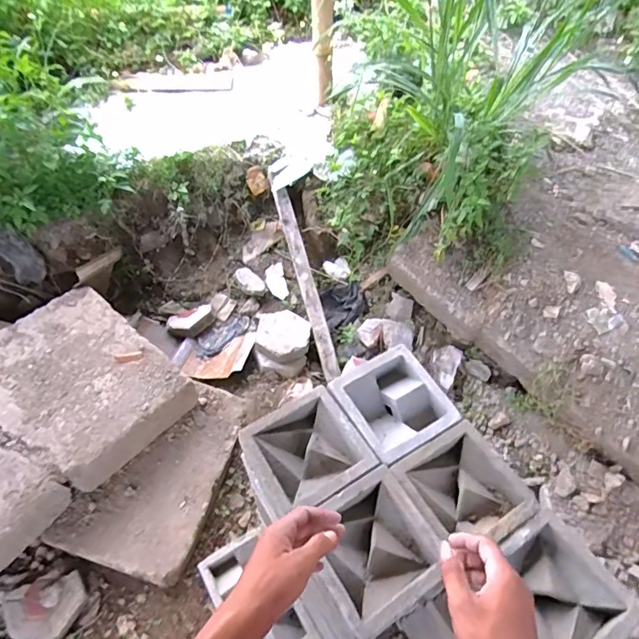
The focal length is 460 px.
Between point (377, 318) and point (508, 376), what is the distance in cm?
52.8

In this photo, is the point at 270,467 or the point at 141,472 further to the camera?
the point at 141,472

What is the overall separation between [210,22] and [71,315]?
1.82m

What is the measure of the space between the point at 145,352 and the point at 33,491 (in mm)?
477

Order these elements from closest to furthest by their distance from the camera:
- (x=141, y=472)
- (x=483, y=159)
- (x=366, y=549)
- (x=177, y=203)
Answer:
1. (x=366, y=549)
2. (x=141, y=472)
3. (x=483, y=159)
4. (x=177, y=203)

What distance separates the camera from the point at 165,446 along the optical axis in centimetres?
147.0

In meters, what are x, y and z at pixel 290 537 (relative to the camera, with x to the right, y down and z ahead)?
(-0.031, 0.229, 0.484)

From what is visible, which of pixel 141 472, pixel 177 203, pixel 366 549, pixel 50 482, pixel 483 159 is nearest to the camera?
pixel 366 549

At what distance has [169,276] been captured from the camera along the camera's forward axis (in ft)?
6.47

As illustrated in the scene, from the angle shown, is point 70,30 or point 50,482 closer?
point 50,482

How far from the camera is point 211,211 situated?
2.04 metres

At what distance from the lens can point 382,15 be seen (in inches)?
95.47

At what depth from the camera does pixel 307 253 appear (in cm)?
192.3

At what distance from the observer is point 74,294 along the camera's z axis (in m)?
1.61

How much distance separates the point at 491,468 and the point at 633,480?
0.86m

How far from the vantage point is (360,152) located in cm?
186.2

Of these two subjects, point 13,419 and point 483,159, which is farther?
point 483,159

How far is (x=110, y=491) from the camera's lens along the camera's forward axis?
1375 mm

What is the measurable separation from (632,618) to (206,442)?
1.16m

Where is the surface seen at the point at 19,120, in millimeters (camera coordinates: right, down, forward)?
(-1108, -736, 1705)

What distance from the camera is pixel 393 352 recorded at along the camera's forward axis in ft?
3.31

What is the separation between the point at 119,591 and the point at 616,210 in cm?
222.4

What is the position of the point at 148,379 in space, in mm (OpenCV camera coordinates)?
(-531, 187, 1432)
